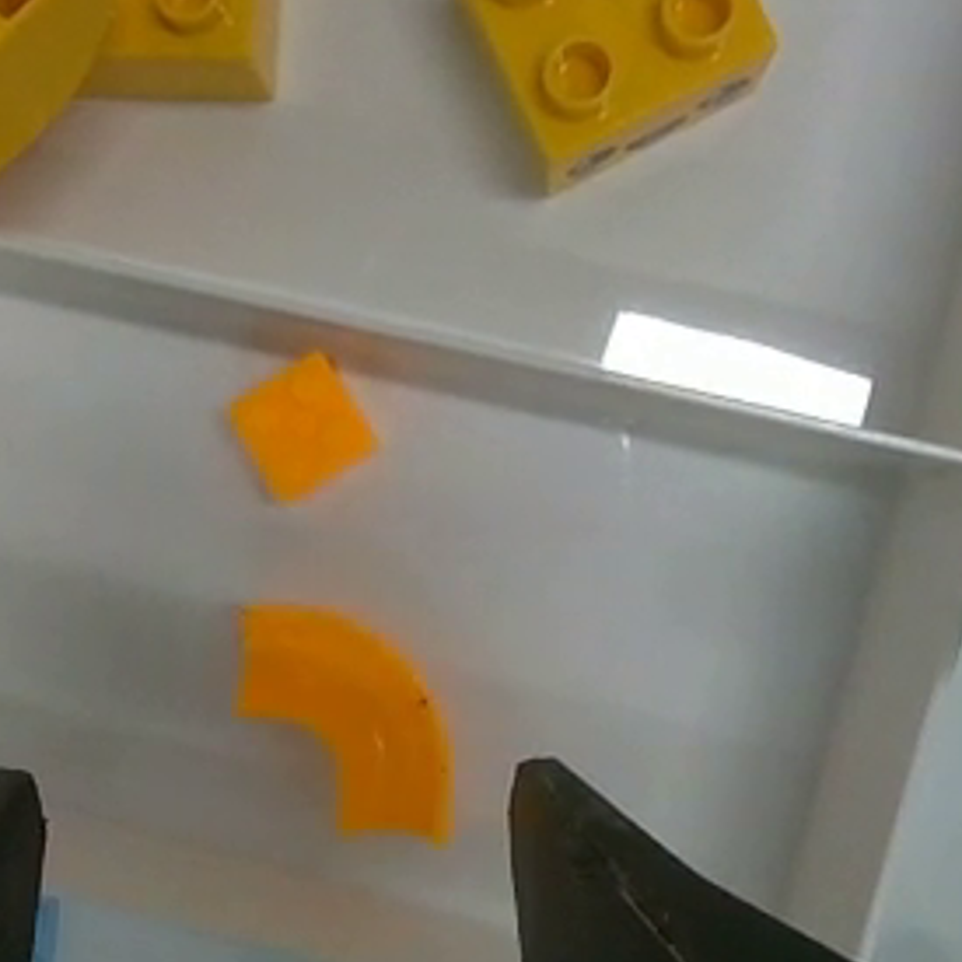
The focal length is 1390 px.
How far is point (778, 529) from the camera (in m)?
0.193
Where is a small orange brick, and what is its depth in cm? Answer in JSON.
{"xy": [302, 428], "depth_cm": 19.3}
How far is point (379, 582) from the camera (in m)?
0.201
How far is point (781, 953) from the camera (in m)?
0.091
